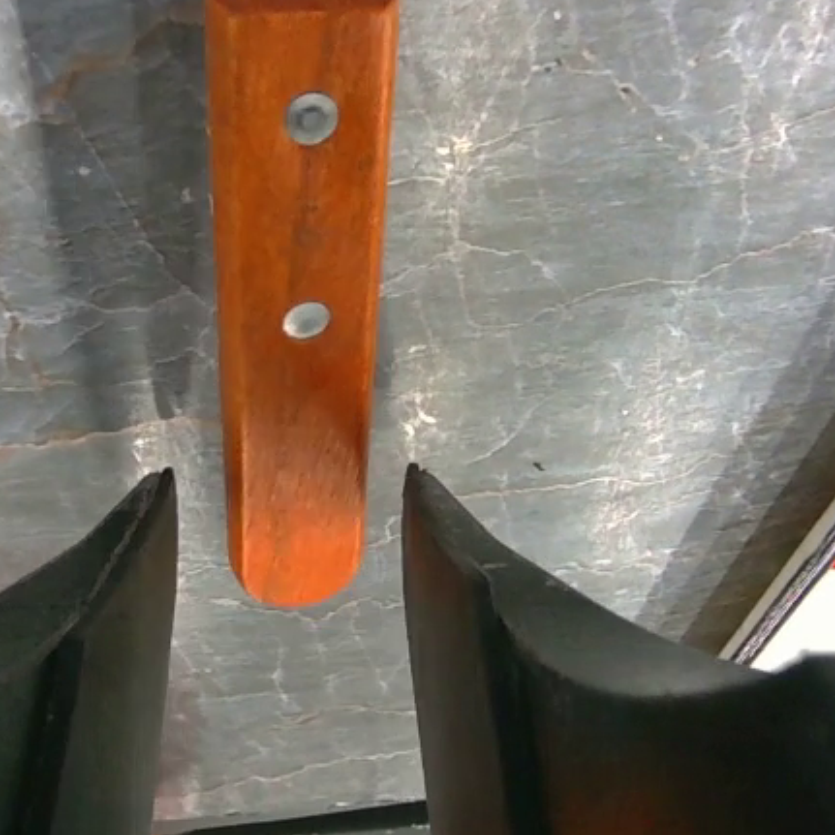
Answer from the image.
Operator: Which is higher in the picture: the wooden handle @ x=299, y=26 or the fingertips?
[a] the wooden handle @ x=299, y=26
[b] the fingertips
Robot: a
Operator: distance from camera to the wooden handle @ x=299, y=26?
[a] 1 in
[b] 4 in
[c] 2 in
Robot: b
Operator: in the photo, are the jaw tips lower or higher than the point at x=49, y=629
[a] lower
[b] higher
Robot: b
